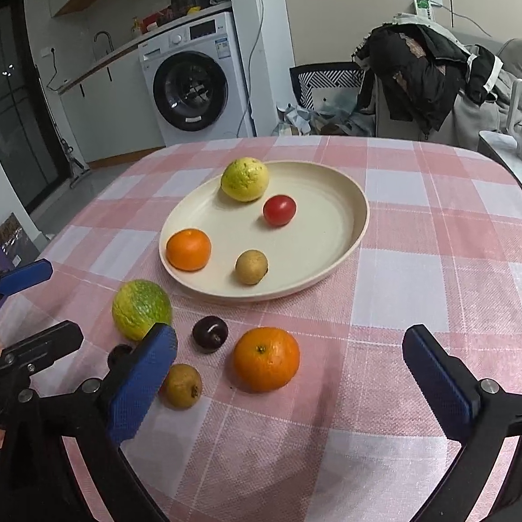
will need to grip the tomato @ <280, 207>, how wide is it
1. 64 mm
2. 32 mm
2

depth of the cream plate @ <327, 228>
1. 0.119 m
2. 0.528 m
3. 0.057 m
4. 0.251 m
4

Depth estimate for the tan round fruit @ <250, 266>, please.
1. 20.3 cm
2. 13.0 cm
1

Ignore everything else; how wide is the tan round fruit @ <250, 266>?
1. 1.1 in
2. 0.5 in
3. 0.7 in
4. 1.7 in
1

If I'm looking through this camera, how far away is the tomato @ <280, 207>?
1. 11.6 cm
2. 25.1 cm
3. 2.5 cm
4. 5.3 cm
2

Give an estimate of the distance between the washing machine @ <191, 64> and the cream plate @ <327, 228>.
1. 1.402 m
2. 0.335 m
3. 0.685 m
1

